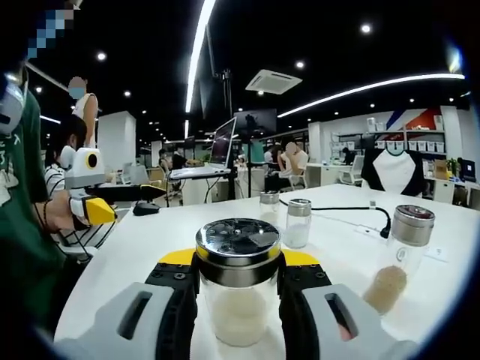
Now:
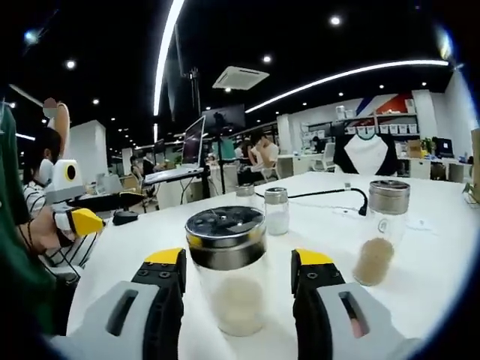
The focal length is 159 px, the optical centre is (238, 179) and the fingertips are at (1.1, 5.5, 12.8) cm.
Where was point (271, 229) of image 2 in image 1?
[290, 242]
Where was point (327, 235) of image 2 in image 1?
[345, 253]
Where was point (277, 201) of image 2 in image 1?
[300, 213]
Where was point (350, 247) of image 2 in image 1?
[365, 270]
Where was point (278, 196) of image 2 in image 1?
[302, 209]
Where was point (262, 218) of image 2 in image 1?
[279, 236]
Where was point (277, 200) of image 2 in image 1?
[300, 212]
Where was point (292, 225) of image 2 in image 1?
[312, 238]
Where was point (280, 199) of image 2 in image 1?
[303, 212]
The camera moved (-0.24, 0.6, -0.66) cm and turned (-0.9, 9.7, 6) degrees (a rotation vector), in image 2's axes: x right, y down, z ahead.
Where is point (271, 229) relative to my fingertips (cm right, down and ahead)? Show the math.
Match in image 1: (290, 242)
Lens distortion: small
Corrected for the turn = (290, 242) rotated by (0.9, -9.7, -6) degrees = (267, 232)
Parallax in x = 267 - 271 = -4 px, too small to triangulate
Estimated depth ≈ 29.3 cm
Right of the camera ≈ 6.4 cm
Down from the camera ≈ 9.8 cm
Offset = (right, down, depth) - fingertips = (6.4, 9.8, 29.3) - (1.1, 5.5, 12.8) = (5.3, 4.3, 16.5) cm
If I closed now, would that point be between the fingertips? no
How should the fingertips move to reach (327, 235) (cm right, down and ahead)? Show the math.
Match in image 1: (345, 253)
Lens distortion: too large to triangulate
Estimated depth ≈ 25.4 cm
Right of the camera ≈ 16.8 cm
Down from the camera ≈ 10.6 cm
Offset = (right, down, depth) - fingertips = (16.8, 10.6, 25.4) - (1.1, 5.5, 12.8) = (15.7, 5.1, 12.6) cm
If I closed now, would that point be between the fingertips? no
